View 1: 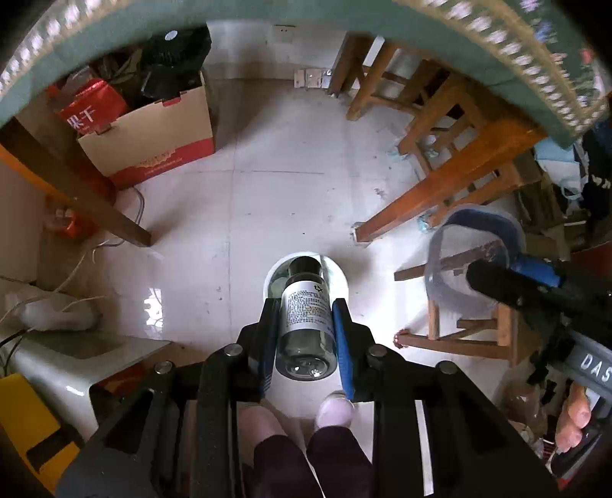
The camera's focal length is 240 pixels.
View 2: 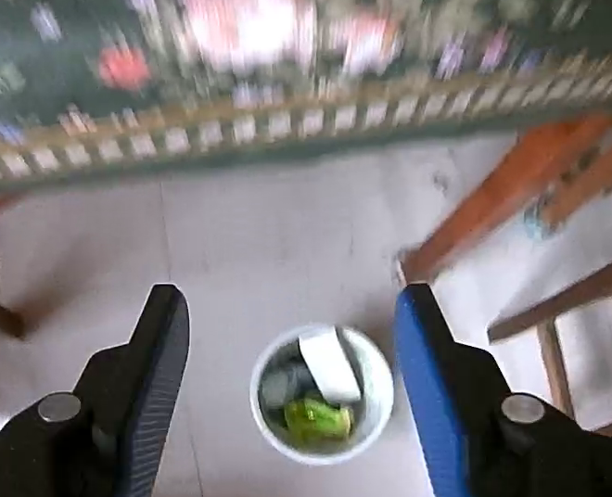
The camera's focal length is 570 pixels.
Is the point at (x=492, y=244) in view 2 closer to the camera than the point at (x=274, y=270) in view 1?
No
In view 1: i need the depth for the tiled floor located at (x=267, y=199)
69.6 cm
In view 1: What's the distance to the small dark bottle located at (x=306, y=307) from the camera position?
10.6 cm
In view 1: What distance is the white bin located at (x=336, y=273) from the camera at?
51.7 cm
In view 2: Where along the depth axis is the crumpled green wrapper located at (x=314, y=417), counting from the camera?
77.1 cm
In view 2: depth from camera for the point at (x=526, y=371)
93.4 cm
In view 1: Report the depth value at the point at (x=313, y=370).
9.3 cm
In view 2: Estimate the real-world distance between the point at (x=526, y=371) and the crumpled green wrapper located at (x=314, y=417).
40.5 cm
